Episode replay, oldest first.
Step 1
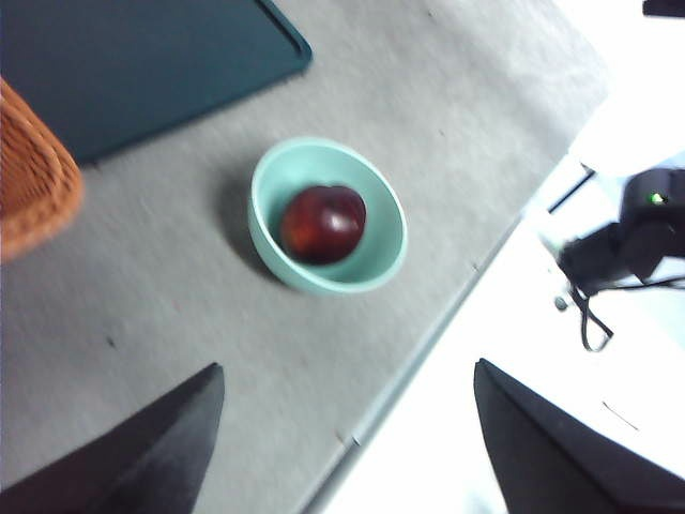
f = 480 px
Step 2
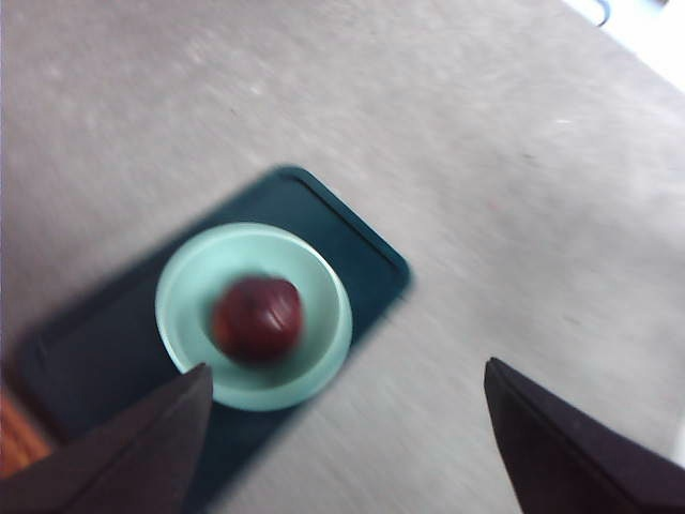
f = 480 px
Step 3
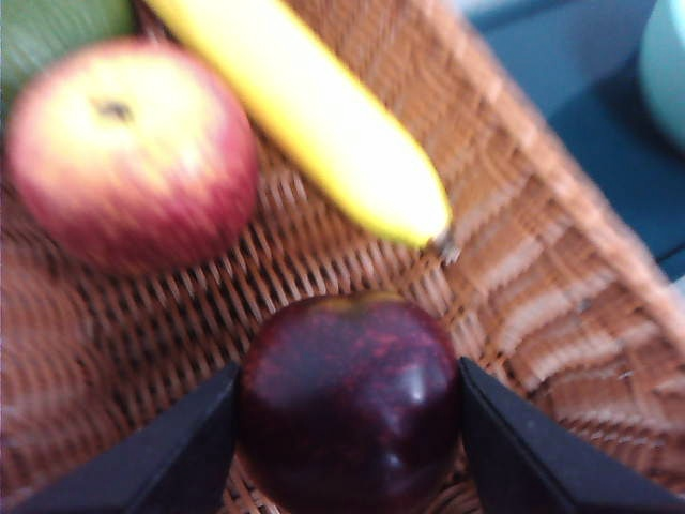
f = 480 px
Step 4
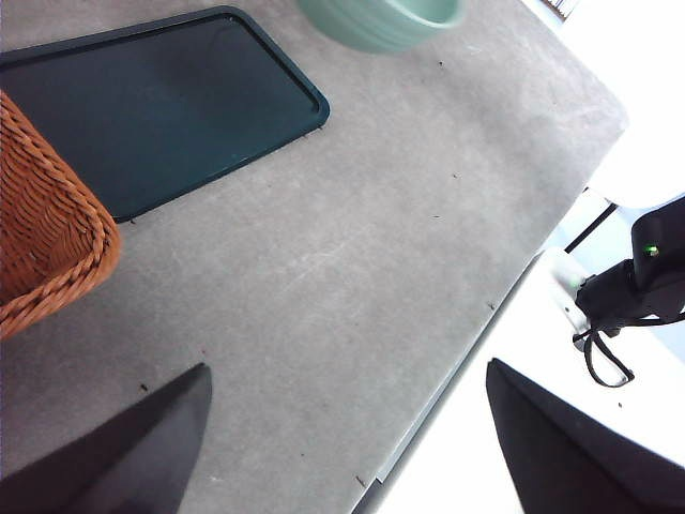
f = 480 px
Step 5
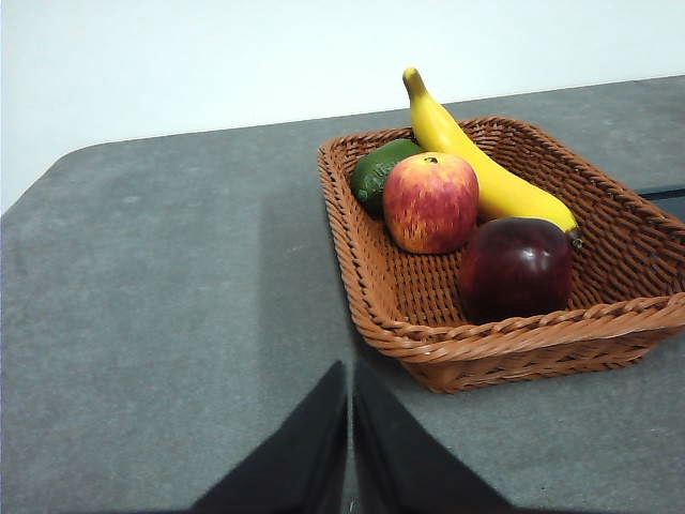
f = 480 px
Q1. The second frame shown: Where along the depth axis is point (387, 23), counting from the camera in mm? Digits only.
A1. 610

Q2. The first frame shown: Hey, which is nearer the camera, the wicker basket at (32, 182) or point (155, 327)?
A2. wicker basket at (32, 182)

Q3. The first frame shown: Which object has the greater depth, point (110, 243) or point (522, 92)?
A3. point (522, 92)

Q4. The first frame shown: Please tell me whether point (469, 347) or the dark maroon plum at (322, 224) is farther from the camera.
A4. point (469, 347)

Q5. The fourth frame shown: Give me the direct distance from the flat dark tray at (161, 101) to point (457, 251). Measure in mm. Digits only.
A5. 310

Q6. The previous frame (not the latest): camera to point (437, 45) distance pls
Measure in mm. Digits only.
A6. 679

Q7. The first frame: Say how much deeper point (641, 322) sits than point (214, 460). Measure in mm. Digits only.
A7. 279

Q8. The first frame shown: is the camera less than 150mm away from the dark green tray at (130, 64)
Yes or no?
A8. no

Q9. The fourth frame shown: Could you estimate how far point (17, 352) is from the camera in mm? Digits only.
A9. 287

